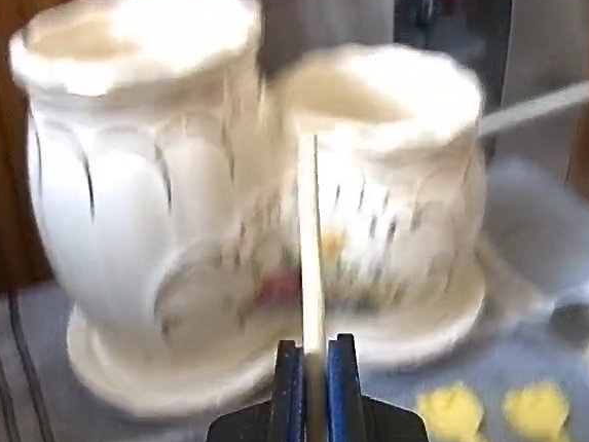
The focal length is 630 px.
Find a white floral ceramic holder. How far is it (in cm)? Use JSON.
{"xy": [161, 154], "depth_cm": 18.1}
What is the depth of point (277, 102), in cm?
22.4
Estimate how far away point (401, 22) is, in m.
0.633
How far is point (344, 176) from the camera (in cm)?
21.3
